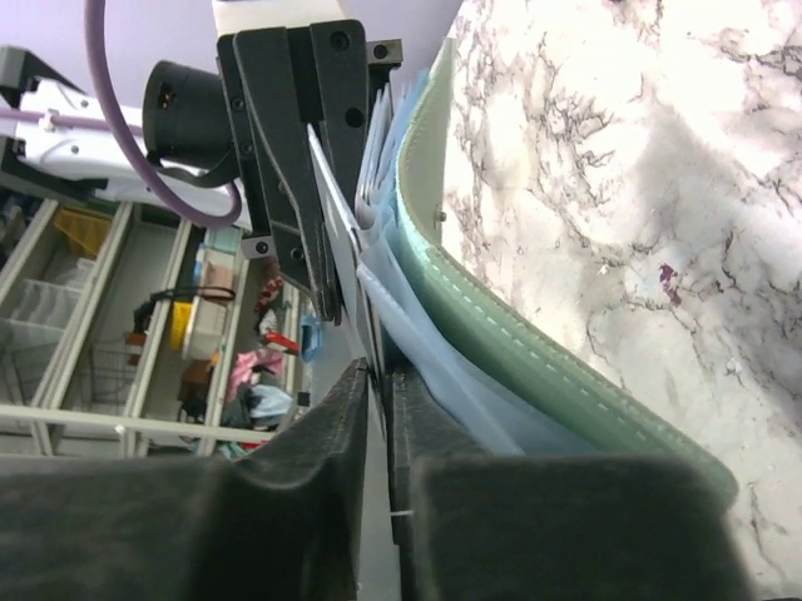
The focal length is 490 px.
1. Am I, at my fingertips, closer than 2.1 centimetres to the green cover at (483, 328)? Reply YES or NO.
NO.
